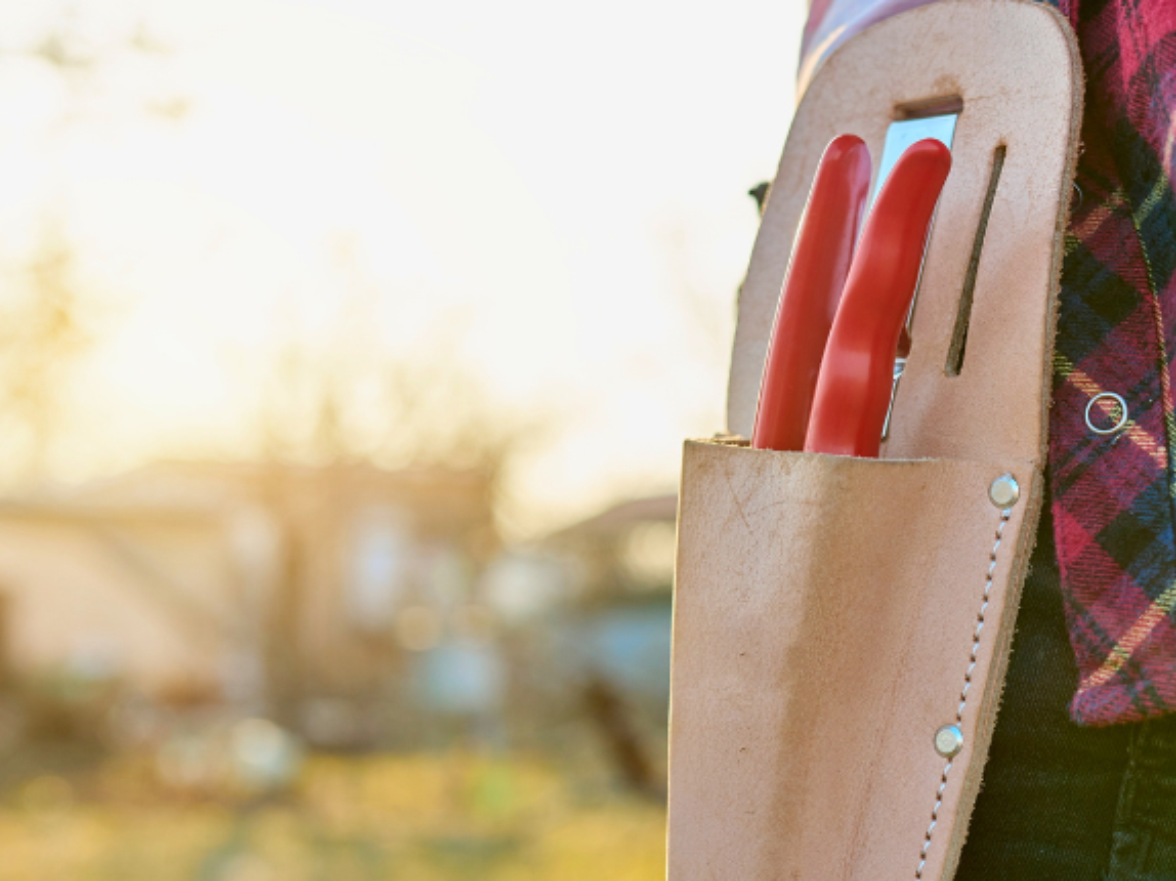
**Does the red plastic grip at (877, 308) lie beyond 78 cm of the camera? (yes/no)**
No

**Could you tell me how far apart the spot at (1168, 386) and the red plastic grip at (877, 308) really are?**
7.6 cm

**From where this photo was taken, how far away is the spot at (1019, 791)?**
37.0 cm

**Where along the depth axis is the spot at (1043, 201), counting from the camera?**
38.1 cm

**What depth would a depth sensor at the camera report for the spot at (1168, 386)?**
36.8 cm

**Report the depth value at the spot at (1086, 724).**
35.8 cm

